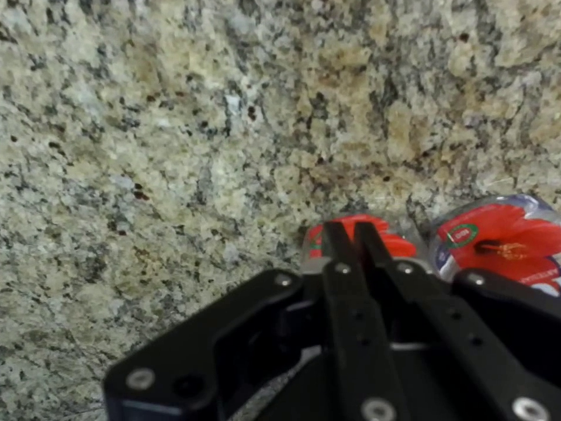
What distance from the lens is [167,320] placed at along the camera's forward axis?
27.1 cm

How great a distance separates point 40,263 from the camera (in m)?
0.253

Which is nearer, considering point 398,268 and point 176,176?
point 398,268

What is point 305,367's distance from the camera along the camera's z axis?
0.303 ft

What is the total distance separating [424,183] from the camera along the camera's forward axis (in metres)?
0.227

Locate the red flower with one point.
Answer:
(391, 244)

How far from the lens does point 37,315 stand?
0.271 meters

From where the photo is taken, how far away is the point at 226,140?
218 mm

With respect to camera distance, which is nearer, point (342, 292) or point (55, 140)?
point (342, 292)

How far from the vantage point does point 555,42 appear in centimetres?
19.6

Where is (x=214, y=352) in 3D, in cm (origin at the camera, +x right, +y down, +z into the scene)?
(-1.5, 3.2, 9.5)

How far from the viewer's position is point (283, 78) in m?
0.204

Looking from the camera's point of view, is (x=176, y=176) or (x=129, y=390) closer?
(x=129, y=390)

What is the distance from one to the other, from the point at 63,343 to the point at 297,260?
0.547ft

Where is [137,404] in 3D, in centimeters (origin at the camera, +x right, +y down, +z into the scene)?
(-2.7, 3.6, 7.9)

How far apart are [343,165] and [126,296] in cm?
15.5

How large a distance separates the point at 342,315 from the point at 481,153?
0.158 metres

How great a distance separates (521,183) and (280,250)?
0.439 ft
